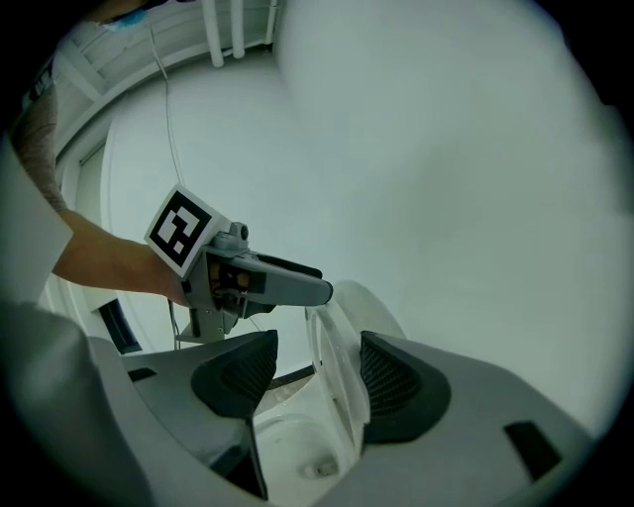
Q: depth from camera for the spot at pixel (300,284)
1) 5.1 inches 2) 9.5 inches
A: 1
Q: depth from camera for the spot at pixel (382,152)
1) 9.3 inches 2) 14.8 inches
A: 2
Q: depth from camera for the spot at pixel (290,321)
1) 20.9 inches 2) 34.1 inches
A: 2
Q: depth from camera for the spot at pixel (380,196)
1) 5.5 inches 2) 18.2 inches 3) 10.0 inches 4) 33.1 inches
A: 2
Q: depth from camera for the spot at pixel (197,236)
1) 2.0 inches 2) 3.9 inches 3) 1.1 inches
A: 2
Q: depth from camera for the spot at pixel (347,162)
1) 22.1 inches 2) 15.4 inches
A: 1
